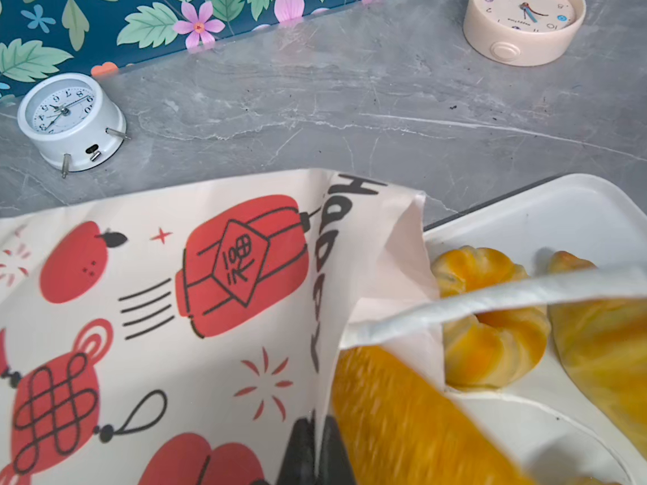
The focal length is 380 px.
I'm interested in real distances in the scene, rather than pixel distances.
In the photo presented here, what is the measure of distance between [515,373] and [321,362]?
0.601ft

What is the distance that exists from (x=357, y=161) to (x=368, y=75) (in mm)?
122

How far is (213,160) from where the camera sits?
0.380m

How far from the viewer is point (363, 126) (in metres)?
0.394

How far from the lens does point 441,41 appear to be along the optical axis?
455mm

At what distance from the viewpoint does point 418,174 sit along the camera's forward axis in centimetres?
36.3

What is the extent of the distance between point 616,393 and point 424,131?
10.10 inches

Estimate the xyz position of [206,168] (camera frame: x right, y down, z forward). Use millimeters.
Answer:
(-118, -70, 376)

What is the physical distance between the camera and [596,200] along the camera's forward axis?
338 mm

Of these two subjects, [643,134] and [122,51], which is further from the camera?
[122,51]

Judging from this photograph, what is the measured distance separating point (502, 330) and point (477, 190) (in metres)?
0.153

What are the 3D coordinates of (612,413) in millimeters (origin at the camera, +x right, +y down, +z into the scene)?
(187, 103, 252)

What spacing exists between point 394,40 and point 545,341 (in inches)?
14.45

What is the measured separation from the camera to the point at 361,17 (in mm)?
484

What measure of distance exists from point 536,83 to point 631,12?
0.189 m

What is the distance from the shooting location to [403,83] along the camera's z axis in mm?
422

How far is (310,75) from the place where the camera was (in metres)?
0.435

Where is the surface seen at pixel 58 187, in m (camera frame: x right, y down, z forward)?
(-0.264, -0.052, 0.372)

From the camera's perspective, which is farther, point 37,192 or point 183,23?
point 183,23

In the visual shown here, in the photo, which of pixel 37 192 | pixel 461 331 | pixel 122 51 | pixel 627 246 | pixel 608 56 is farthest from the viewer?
pixel 122 51

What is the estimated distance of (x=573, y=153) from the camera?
369mm

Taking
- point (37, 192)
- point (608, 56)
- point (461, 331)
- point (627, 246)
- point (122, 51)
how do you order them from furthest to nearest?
point (122, 51) → point (608, 56) → point (37, 192) → point (627, 246) → point (461, 331)
